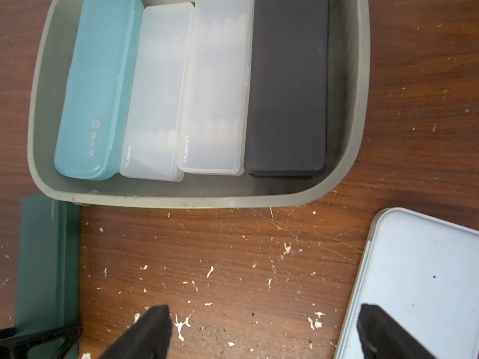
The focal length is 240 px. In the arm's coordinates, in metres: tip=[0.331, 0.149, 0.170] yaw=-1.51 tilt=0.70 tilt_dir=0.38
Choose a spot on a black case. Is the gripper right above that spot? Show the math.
Black case: pixel (288, 82)
Spot straight below the gripper: (290, 269)
Offset right in the picture ≈ 0.007 m
Offset up in the picture ≈ 0.160 m
Picture right, in the arm's axes = (cos(yaw), sin(yaw)) = (cos(-1.51), sin(-1.51)) = (0.061, -0.998)
Picture up, in the arm's axes = (-sin(yaw), cos(yaw)) = (0.998, 0.061)
Move = offset right × picture right + offset up × picture up = 0.007 × (0.061, -0.998) + 0.160 × (0.998, 0.061) = (0.160, 0.003) m
Target = tip + move = (0.331, 0.149) + (0.160, 0.003) = (0.491, 0.152) m
Distance to move = √(0.160² + 0.003²) = 0.160 m
Lined up (within 0.02 m)? 0.160 ≥ 0.02, so no
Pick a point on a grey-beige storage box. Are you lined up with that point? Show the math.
Grey-beige storage box: pixel (198, 201)
Spot straight below the gripper: (290, 269)
Offset right in the picture ≈ -0.070 m
Offset up in the picture ≈ 0.056 m
Picture right, in the arm's axes = (cos(yaw), sin(yaw)) = (cos(-1.51), sin(-1.51)) = (0.061, -0.998)
Picture up, in the arm's axes = (-sin(yaw), cos(yaw)) = (0.998, 0.061)
Move = offset right × picture right + offset up × picture up = -0.070 × (0.061, -0.998) + 0.056 × (0.998, 0.061) = (0.052, 0.073) m
Target = tip + move = (0.331, 0.149) + (0.052, 0.073) = (0.383, 0.222) m
Distance to move = √(0.052² + 0.073²) = 0.090 m
Lined up (within 0.02 m)? 0.090 ≥ 0.02, so no
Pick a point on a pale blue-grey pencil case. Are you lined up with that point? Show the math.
Pale blue-grey pencil case: pixel (429, 276)
Spot straight below the gripper: (290, 269)
Offset right in the picture ≈ 0.110 m
Offset up in the picture ≈ 0.003 m
Picture right, in the arm's axes = (cos(yaw), sin(yaw)) = (cos(-1.51), sin(-1.51)) = (0.061, -0.998)
Picture up, in the arm's axes = (-sin(yaw), cos(yaw)) = (0.998, 0.061)
Move = offset right × picture right + offset up × picture up = 0.110 × (0.061, -0.998) + 0.003 × (0.998, 0.061) = (0.010, -0.110) m
Target = tip + move = (0.331, 0.149) + (0.010, -0.110) = (0.341, 0.039) m
Distance to move = √(0.010² + (-0.110)²) = 0.110 m
Lined up (within 0.02 m)? 0.110 ≥ 0.02, so no
